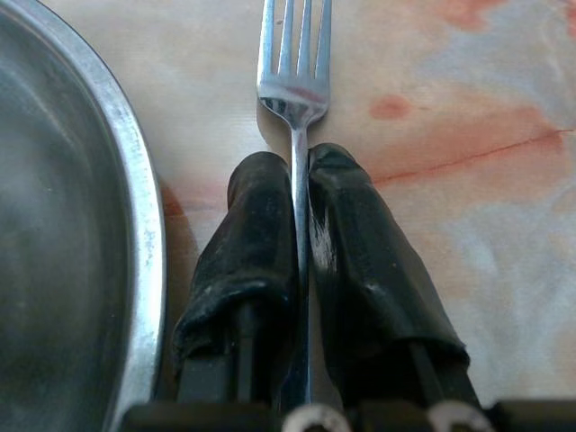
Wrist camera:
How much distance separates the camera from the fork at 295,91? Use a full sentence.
The distance from the camera to the fork at 295,91 is 0.123 m.
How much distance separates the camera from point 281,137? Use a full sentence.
The distance from the camera to point 281,137 is 0.119 m.
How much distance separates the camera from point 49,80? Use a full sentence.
The distance from the camera to point 49,80 is 0.091 m.
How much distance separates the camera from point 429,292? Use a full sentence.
The distance from the camera to point 429,292 is 0.064 m.
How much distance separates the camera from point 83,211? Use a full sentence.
The distance from the camera to point 83,211 is 0.089 m.
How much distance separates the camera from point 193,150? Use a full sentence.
The distance from the camera to point 193,150 is 0.109 m.
